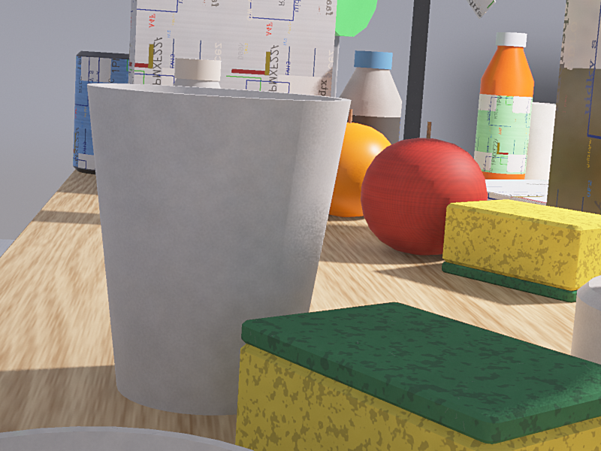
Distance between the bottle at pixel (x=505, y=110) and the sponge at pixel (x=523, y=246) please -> 52 centimeters
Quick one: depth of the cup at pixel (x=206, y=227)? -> 31 centimeters
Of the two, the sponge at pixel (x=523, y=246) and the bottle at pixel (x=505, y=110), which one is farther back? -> The bottle
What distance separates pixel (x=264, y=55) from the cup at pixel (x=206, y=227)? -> 53 centimeters
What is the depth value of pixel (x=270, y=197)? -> 32 centimeters
